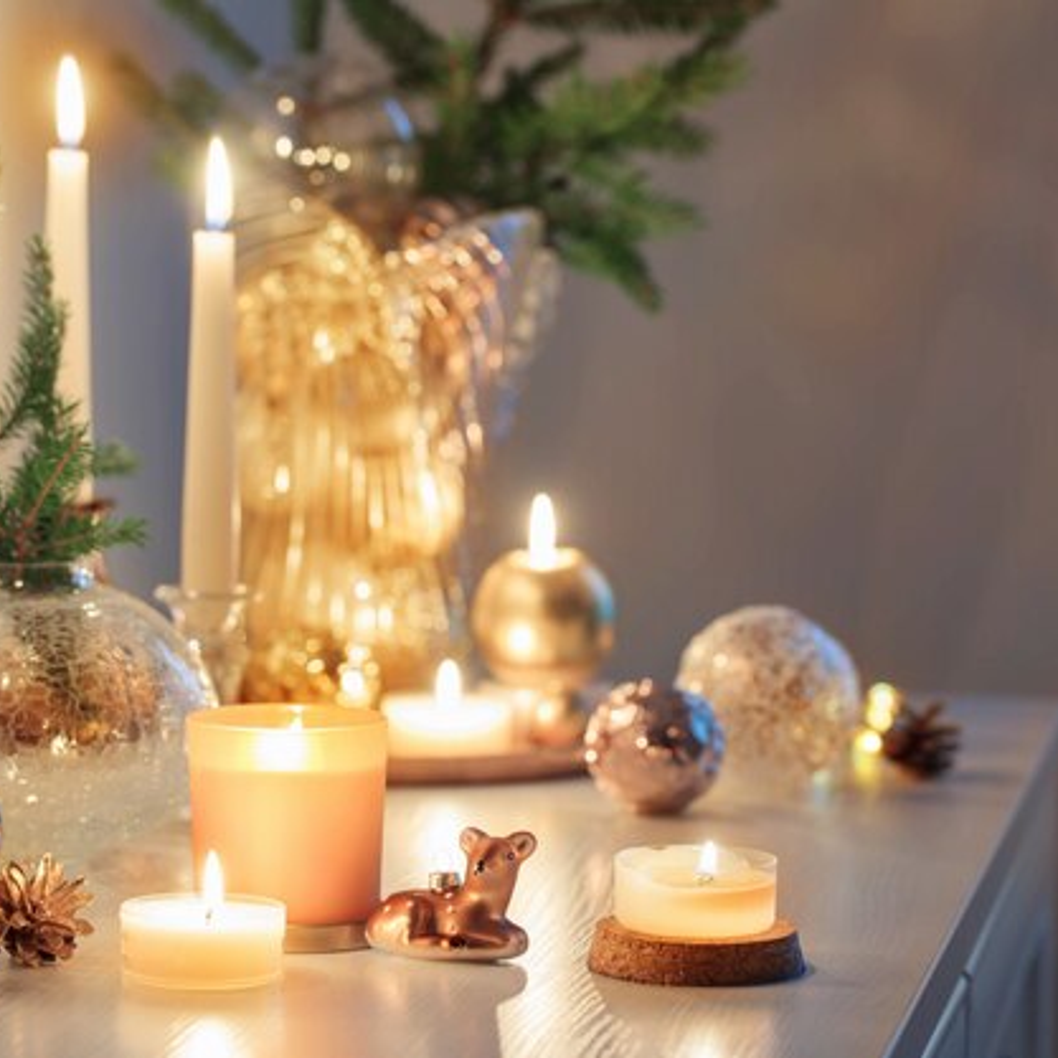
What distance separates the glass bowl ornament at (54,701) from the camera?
137.3 centimeters
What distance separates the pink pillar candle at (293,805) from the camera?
130.9 centimeters
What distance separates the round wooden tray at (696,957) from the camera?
125.1 centimeters
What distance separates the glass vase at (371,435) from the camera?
182.3 centimeters
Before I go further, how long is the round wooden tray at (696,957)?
7.2 centimeters
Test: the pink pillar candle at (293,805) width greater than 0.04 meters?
Yep
